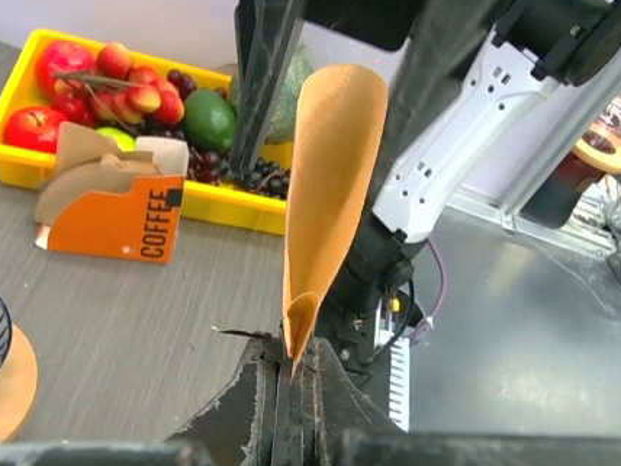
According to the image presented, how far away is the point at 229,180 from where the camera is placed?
29.45 inches

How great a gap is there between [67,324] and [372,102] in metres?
0.487

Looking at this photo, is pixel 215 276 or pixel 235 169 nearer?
pixel 235 169

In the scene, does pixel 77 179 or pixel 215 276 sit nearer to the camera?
pixel 77 179

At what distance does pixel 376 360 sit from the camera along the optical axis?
64.2cm

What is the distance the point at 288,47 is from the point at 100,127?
61.0 centimetres

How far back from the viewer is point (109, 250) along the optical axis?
0.607 m

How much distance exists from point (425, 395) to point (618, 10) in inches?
16.22

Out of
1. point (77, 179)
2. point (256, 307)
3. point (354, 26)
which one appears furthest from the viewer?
point (256, 307)

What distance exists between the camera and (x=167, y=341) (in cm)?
57.1

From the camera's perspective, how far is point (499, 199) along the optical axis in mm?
931

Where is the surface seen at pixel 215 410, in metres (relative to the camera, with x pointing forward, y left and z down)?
(0.091, 0.015, 0.029)

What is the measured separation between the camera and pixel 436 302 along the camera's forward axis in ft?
2.435

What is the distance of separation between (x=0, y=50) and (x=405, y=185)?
60.8 cm

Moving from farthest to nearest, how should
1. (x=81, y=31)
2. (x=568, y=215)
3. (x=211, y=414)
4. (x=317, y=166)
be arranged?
(x=568, y=215), (x=81, y=31), (x=317, y=166), (x=211, y=414)

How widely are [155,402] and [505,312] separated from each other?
1.580ft

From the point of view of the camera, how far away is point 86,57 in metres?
0.727

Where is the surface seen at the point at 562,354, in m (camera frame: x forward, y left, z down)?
(0.752, -0.337, 0.163)

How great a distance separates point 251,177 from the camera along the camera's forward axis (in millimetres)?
723

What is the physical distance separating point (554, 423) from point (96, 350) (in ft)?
1.730

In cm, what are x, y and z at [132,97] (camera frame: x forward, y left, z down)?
(66.3, 20.4, -15.4)

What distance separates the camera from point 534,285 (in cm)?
83.4

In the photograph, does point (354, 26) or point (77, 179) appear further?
point (77, 179)
